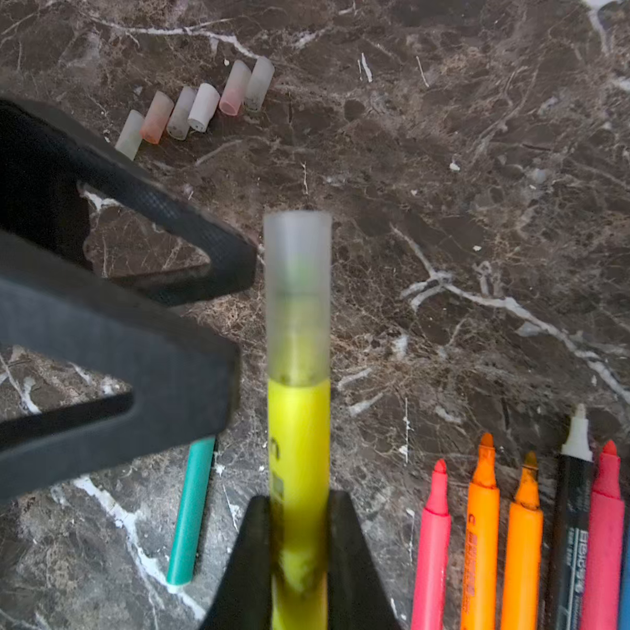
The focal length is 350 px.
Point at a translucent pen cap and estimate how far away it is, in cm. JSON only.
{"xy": [299, 230], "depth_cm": 7.3}
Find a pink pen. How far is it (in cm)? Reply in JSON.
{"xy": [436, 521], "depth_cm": 18.8}
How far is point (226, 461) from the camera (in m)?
0.231
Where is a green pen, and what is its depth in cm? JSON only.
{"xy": [187, 510], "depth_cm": 21.7}
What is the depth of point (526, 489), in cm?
18.6
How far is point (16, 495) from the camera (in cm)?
6.1
